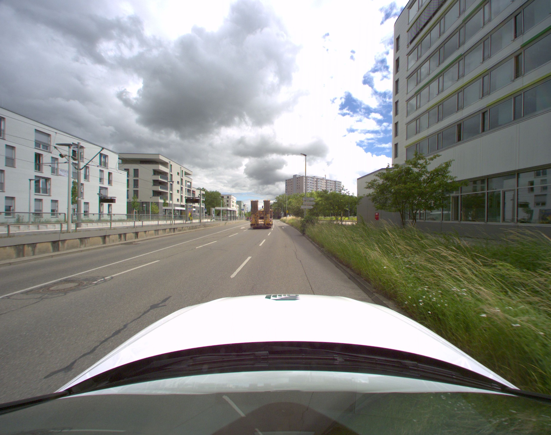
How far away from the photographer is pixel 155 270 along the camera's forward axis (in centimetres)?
610

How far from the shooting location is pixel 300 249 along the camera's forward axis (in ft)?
31.9

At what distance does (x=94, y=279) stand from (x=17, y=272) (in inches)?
123

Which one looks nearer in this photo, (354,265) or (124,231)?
(354,265)

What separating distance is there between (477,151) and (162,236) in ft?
70.9

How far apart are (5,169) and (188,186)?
52431 mm

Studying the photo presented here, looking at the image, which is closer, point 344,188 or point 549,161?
point 549,161

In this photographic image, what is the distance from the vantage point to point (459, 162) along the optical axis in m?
12.9

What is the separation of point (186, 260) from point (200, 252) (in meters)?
1.80

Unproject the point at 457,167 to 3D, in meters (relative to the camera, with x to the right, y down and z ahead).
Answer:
(11.31, -3.05, 13.08)

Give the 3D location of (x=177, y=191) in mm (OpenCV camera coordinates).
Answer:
(-33533, -8178, 67877)

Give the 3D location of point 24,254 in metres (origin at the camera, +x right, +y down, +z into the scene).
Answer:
(-9.30, 1.37, 7.53)

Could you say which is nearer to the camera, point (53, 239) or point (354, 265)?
point (354, 265)

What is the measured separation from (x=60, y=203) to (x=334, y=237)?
40.9 metres

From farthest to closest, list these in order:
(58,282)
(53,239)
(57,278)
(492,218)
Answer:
1. (492,218)
2. (53,239)
3. (57,278)
4. (58,282)

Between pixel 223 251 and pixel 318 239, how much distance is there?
14.6ft

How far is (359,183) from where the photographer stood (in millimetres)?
25469

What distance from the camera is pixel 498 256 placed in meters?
4.32

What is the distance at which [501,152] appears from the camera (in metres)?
10.6

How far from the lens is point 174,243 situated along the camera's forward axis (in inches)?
492

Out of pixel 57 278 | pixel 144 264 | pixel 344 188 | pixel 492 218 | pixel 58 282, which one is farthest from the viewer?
pixel 344 188

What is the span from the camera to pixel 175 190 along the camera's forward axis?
65.9 m

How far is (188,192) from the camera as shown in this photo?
7819 centimetres
